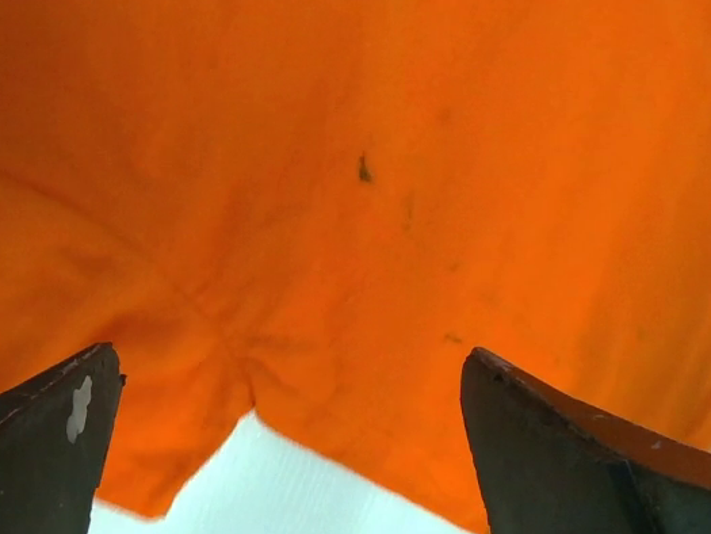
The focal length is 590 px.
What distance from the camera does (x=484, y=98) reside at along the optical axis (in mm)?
290

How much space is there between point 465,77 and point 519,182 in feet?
0.21

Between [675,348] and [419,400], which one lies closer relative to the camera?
[419,400]

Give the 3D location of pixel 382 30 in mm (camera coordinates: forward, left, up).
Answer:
(252, -11, 99)

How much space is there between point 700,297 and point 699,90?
0.458ft

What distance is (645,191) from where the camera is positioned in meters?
0.37

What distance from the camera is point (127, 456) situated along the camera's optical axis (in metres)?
0.23

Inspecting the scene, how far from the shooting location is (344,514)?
29.8 centimetres

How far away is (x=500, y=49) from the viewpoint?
28.9 cm

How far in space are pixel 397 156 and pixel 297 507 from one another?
17.4cm

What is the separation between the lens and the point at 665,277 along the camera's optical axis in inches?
15.72

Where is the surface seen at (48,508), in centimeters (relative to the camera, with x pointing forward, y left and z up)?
(9.9, 5.6, -4.4)

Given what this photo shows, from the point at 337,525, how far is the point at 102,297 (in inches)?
6.83

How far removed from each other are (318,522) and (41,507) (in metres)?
0.22

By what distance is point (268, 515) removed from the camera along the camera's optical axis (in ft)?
0.90

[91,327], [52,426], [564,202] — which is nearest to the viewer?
[52,426]

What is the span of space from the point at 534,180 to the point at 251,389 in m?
0.18

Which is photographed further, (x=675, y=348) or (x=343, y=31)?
(x=675, y=348)

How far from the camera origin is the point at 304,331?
260 millimetres

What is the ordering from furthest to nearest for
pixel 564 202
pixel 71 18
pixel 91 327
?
pixel 564 202, pixel 91 327, pixel 71 18

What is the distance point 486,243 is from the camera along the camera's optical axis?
30.8cm

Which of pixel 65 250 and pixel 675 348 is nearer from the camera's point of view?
pixel 65 250

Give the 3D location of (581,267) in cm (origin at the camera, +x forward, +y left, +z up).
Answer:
(35.1, -12.8, -0.1)
